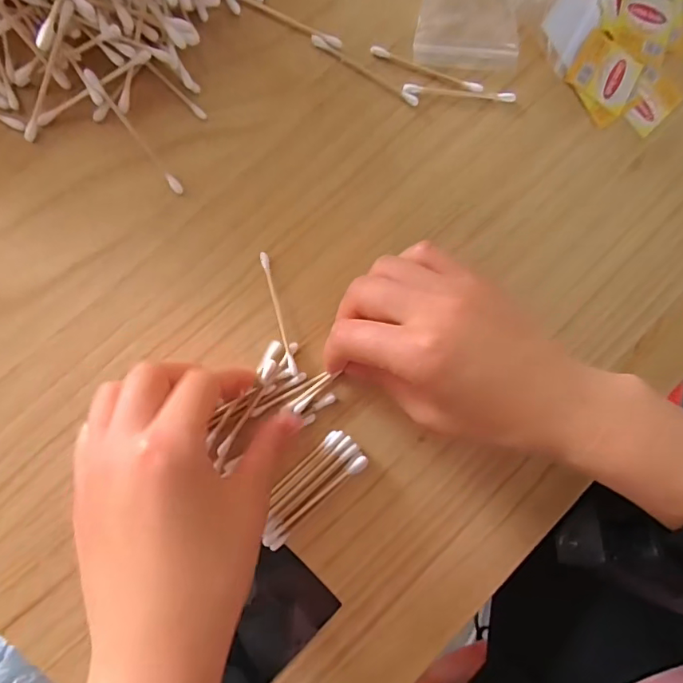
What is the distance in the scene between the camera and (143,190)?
0.883 feet

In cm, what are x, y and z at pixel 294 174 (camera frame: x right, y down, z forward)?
(-2.7, -9.6, 28.6)

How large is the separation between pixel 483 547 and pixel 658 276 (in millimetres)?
206

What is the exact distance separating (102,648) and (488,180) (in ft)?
0.993

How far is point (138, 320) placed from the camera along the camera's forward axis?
27.0 centimetres

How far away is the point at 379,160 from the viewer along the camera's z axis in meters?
0.292

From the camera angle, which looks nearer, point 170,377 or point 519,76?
point 170,377

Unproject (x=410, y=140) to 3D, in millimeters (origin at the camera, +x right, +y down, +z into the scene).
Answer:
(41, -119, 294)

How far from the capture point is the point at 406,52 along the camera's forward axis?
29.3 centimetres

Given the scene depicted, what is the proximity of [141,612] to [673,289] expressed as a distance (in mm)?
346

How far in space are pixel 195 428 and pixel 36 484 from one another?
12.1cm

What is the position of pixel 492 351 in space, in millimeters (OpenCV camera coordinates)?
(67, 4, 219)

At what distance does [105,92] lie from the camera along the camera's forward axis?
9.97 inches

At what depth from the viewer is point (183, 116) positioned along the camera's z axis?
0.893ft

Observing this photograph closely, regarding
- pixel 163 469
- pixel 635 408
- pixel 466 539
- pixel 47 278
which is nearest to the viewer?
pixel 163 469

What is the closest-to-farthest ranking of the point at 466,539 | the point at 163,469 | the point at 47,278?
the point at 163,469
the point at 47,278
the point at 466,539

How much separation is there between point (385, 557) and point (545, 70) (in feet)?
1.017

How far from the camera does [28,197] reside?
0.261 metres

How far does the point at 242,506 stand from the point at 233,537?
0.042 ft

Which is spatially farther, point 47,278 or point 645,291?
point 645,291

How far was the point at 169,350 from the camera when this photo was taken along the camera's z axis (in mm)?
272

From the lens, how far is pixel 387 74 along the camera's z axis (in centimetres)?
29.2

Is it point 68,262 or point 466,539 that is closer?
point 68,262
